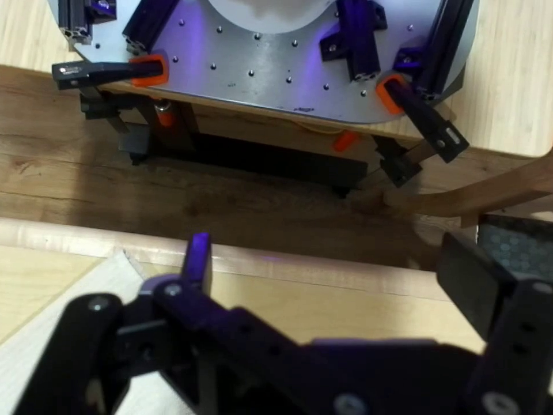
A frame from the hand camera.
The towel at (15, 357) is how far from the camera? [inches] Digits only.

15

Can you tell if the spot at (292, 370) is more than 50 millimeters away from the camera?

Yep

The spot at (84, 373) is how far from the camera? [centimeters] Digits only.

8

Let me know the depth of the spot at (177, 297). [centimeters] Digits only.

11

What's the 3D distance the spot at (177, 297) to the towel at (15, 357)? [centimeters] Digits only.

37

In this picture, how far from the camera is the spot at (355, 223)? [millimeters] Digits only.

1271

